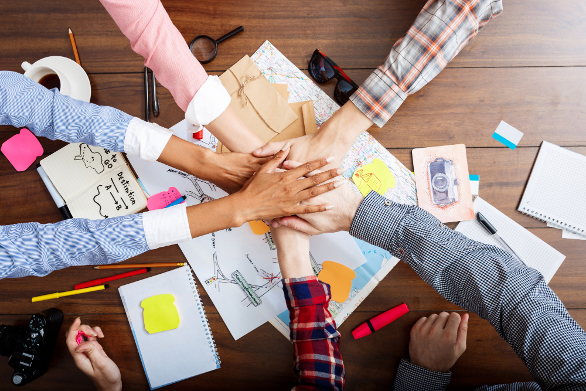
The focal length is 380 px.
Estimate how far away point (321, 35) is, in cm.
76.3
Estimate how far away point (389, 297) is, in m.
0.740
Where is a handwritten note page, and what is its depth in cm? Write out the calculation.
Location: (79, 167)
Edges: (48, 176), (122, 155)
Size in pixels = sqrt((122 - 48)^2 + (176 - 155)^2) = 77 px
Real size ≈ 15.0 cm
Distance from the camera = focal length * real size / size in pixels = 380 * 15.0 / 77 = 74.0 cm
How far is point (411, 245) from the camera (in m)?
0.622
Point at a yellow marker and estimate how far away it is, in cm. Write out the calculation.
Location: (68, 293)
Edges: (30, 299), (107, 286)
Size in pixels = sqrt((107 - 30)^2 + (299 - 286)^2) = 78 px
Real size ≈ 15.4 cm
Distance from the camera = focal length * real size / size in pixels = 380 * 15.4 / 78 = 75.0 cm
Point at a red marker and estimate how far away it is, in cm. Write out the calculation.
Location: (111, 278)
Edges: (75, 287), (150, 268)
Size in pixels = sqrt((150 - 75)^2 + (287 - 268)^2) = 77 px
Real size ≈ 15.3 cm
Distance from the camera = focal length * real size / size in pixels = 380 * 15.3 / 77 = 75.5 cm
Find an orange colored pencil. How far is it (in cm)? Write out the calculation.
Location: (143, 265)
Edges: (94, 267), (184, 263)
Size in pixels = sqrt((184 - 94)^2 + (267 - 263)^2) = 90 px
Real size ≈ 17.9 cm
Distance from the camera = focal length * real size / size in pixels = 380 * 17.9 / 90 = 75.6 cm
